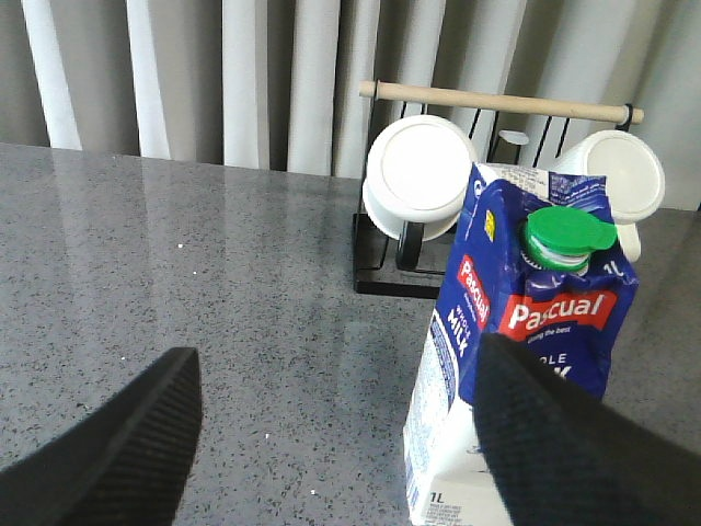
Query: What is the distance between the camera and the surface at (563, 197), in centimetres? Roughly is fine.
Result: 26 cm from the camera.
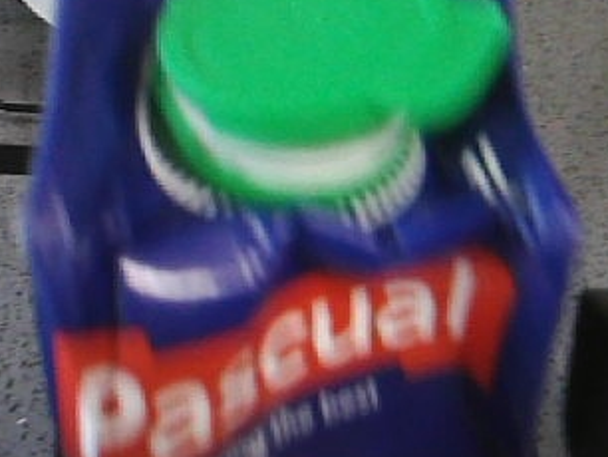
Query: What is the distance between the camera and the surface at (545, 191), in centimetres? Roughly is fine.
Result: 9 cm from the camera.
